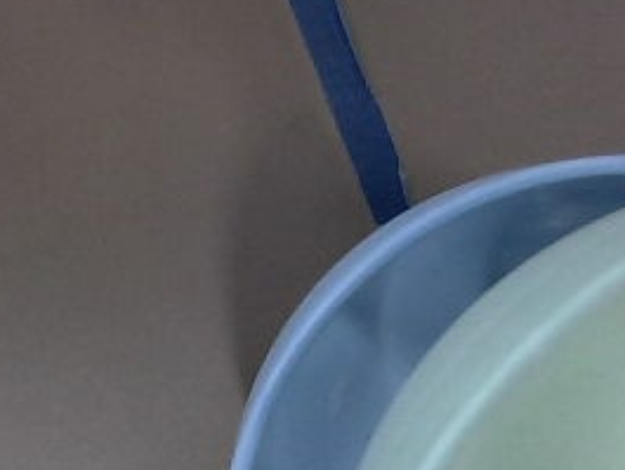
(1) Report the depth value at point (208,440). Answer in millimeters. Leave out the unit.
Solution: 248
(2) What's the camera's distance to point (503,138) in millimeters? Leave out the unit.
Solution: 247
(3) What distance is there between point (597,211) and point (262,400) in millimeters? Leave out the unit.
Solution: 84
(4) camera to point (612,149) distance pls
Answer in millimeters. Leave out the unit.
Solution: 253
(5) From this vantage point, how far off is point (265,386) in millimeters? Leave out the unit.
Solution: 198
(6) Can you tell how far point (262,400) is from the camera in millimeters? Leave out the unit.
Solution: 196
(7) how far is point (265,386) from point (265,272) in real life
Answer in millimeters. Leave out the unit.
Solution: 49
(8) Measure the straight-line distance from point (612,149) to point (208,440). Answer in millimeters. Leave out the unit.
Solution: 112
